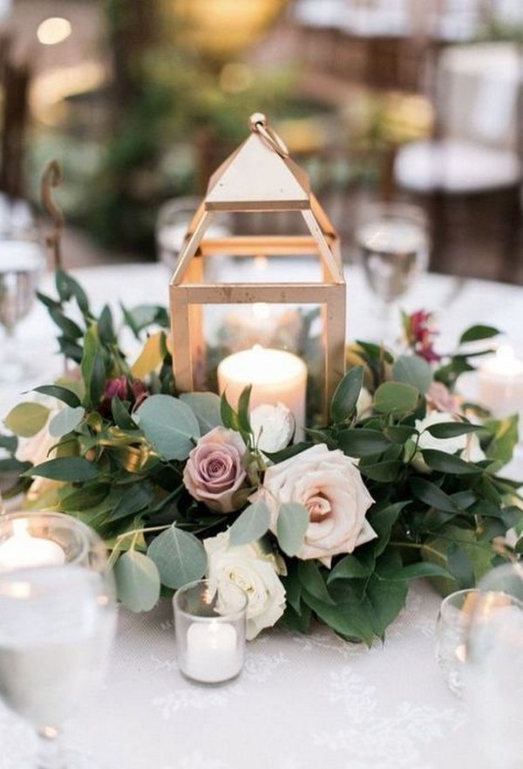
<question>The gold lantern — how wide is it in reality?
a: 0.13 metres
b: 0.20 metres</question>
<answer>a</answer>
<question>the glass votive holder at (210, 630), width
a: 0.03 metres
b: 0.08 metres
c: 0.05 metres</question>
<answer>c</answer>
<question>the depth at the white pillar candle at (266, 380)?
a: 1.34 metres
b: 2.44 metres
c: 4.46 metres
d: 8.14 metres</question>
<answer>a</answer>
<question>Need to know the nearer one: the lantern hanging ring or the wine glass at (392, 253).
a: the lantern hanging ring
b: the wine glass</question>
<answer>a</answer>
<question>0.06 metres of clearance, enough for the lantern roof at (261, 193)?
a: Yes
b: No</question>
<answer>b</answer>
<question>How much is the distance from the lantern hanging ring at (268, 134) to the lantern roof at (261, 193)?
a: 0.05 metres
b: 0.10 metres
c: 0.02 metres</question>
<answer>a</answer>
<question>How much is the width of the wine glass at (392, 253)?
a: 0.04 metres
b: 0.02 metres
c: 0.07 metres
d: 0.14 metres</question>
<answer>c</answer>
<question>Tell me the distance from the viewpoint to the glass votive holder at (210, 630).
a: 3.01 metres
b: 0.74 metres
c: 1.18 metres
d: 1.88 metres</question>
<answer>c</answer>
